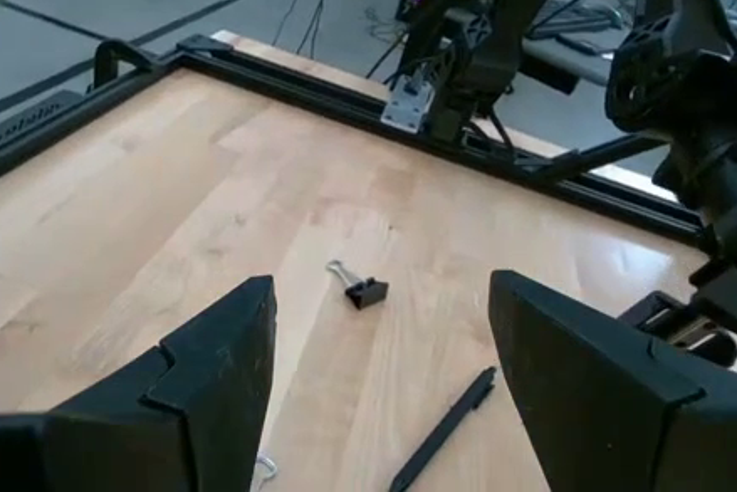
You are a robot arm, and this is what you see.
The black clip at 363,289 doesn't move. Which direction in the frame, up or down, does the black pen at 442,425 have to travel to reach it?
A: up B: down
A
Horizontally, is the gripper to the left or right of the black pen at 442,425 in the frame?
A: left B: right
A
